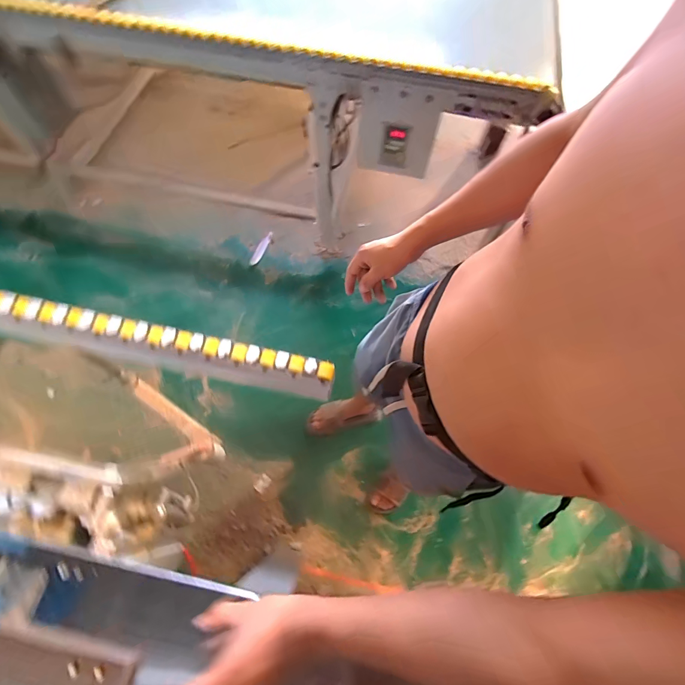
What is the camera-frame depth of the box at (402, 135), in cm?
113.5
